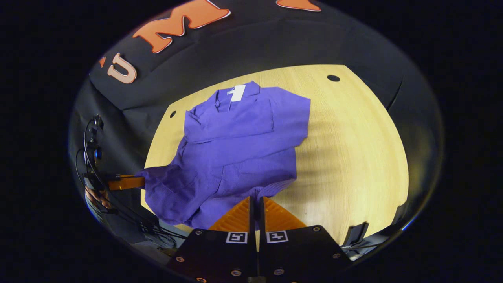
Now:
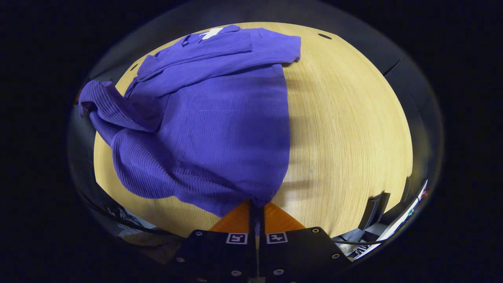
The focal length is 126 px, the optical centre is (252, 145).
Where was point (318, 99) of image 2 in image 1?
[316, 170]
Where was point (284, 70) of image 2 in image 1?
[296, 148]
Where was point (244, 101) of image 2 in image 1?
[270, 178]
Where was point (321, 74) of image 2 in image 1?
[323, 145]
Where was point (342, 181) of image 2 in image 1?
[326, 219]
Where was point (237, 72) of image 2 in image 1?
[265, 155]
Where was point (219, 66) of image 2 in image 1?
[253, 149]
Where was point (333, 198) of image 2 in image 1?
hidden
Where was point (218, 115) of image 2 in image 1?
[256, 186]
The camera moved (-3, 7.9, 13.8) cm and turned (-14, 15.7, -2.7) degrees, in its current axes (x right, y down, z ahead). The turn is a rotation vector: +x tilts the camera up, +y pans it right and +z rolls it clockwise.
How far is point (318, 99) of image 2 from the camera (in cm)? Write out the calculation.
Match in image 1: (316, 170)
Lens distortion: too large to triangulate
Depth by eye ≈ 15.8 cm
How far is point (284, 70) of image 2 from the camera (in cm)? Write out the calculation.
Match in image 1: (296, 148)
Lens distortion: too large to triangulate
Depth by eye ≈ 17.2 cm
